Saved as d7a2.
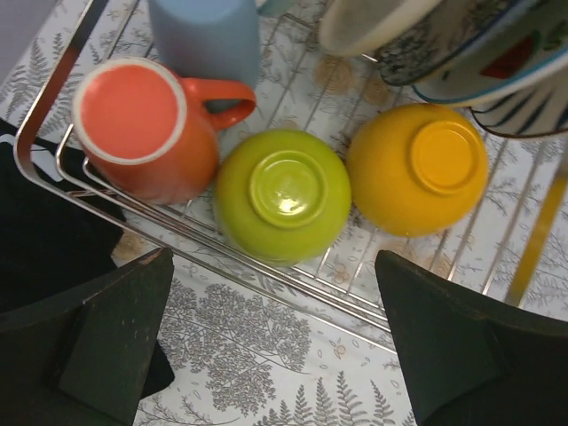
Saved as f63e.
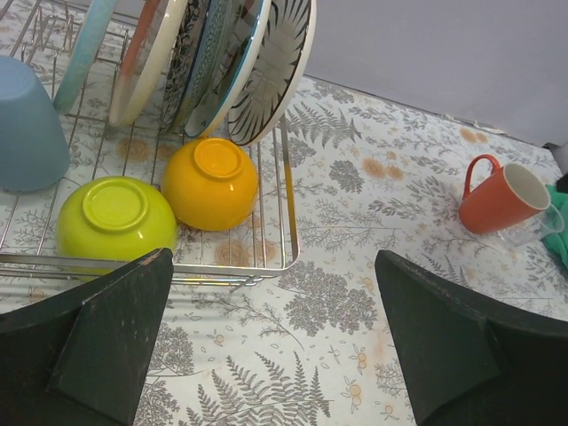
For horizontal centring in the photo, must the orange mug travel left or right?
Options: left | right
left
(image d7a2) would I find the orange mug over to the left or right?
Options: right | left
left
